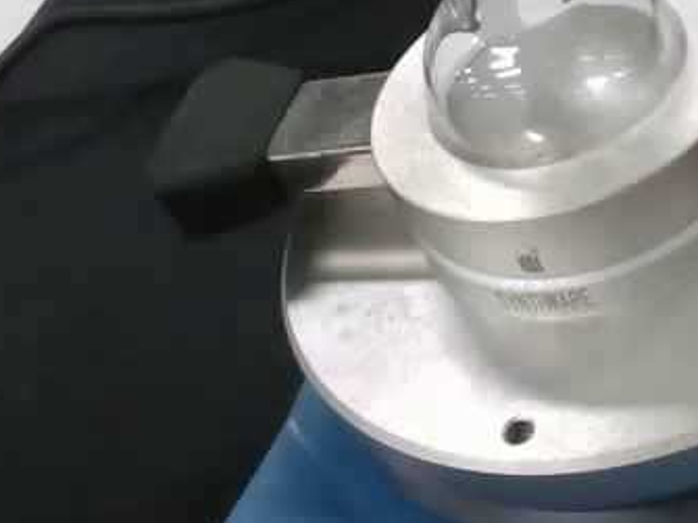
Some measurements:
Q1. Tell me which of the spot at pixel x=292, y=340 and the flask near x=542, y=44 is more distant from the lens. Format: JSON
A1. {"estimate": "spot at pixel x=292, y=340"}

Q2. Tell me which of the spot at pixel x=421, y=490 and the spot at pixel x=69, y=234 is more distant from the lens. Format: JSON
A2. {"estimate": "spot at pixel x=69, y=234"}

Q3. Tell me which of the spot at pixel x=109, y=101 and the spot at pixel x=471, y=438 is more distant from the lens. Format: JSON
A3. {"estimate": "spot at pixel x=109, y=101"}

Q4. Tell me which of the spot at pixel x=344, y=242 and the spot at pixel x=644, y=390 is more distant from the lens. Format: JSON
A4. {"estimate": "spot at pixel x=344, y=242"}

Q5. Taking depth into account, what's the distance between the spot at pixel x=109, y=101 and the flask near x=542, y=44? Answer in m. Format: JSON
A5. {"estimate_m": 0.34}

